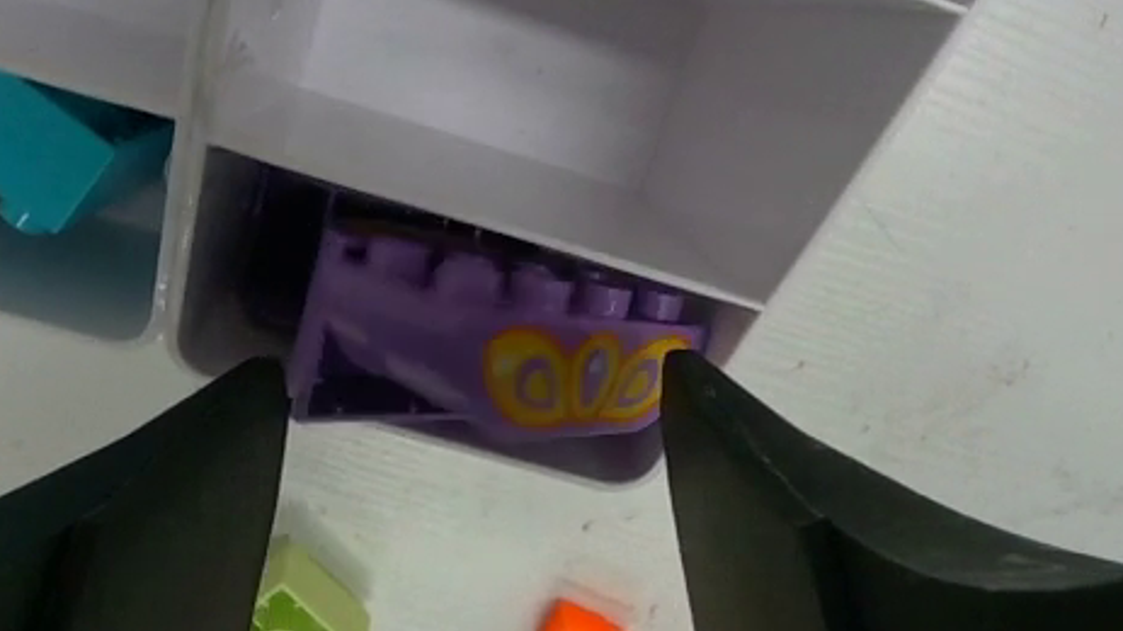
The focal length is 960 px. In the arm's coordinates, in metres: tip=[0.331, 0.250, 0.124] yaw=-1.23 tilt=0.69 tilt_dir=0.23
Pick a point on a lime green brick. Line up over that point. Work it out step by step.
Lime green brick: pixel (311, 620)
Spot straight below the gripper: (470, 353)
Gap right in the image ≈ -0.040 m
Gap up in the image ≈ -0.092 m
Image right, in the arm's axes = (cos(yaw), sin(yaw)) = (cos(-1.23), sin(-1.23)) = (0.334, -0.942)
Image up, in the arm's axes = (-sin(yaw), cos(yaw)) = (0.942, 0.334)
Move = gap right × image right + gap up × image up = -0.040 × (0.334, -0.942) + (-0.092) × (0.942, 0.334) = (-0.100, 0.007) m
Target = tip + move = (0.331, 0.250) + (-0.100, 0.007) = (0.231, 0.257) m
Distance to move = √((-0.100)² + 0.007²) = 0.100 m
Already lined up (within 0.02 m)? 0.100 ≥ 0.02, so no
